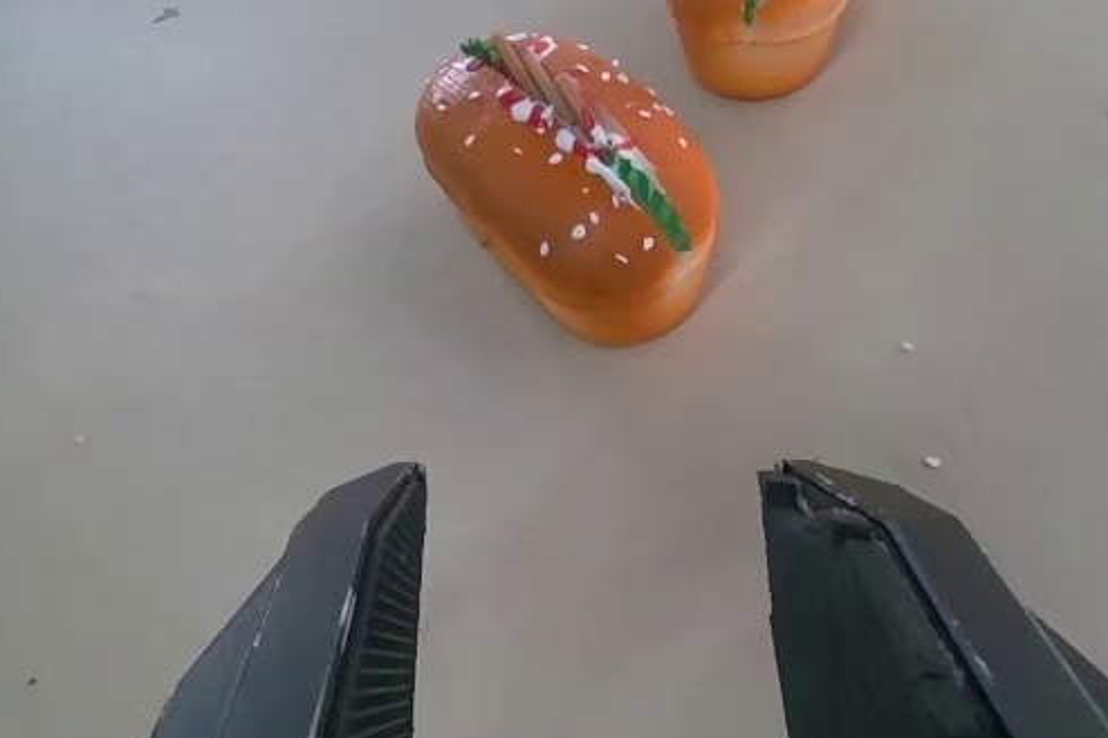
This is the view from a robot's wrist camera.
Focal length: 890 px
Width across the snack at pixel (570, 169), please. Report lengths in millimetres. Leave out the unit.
52
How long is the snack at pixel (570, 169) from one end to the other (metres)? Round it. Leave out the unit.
0.08
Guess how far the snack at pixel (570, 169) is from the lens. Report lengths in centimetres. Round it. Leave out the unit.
19
